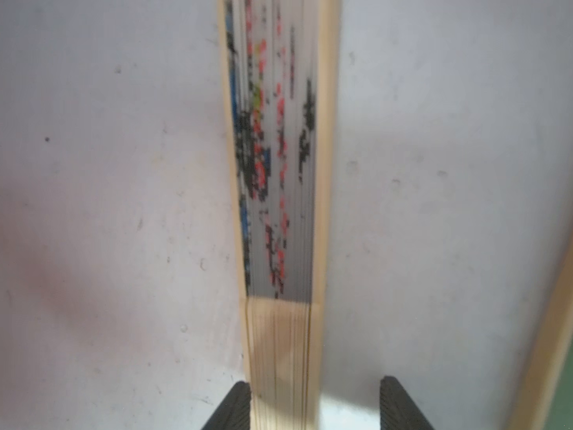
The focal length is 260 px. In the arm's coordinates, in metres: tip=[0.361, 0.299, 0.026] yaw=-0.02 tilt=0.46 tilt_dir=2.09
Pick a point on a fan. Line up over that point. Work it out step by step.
Fan: pixel (282, 346)
Spot straight below the gripper: (291, 381)
Gap right in the image ≈ -0.003 m
Gap up in the image ≈ 0.012 m
Image right, in the arm's axes = (cos(yaw), sin(yaw)) = (cos(-0.02), sin(-0.02)) = (1.000, -0.020)
Image up, in the arm's axes = (-sin(yaw), cos(yaw)) = (0.020, 1.000)
Move = gap right * image right + gap up * image up = -0.003 * (1.000, -0.020) + 0.012 * (0.020, 1.000) = (-0.003, 0.012) m
Goal = tip + move = (0.361, 0.299) + (-0.003, 0.012) = (0.358, 0.311) m
Distance to move = sqrt((-0.003)^2 + 0.012^2) = 0.012 m
Lined up to begin with (within 0.02 m)? 0.012 < 0.02, so yes
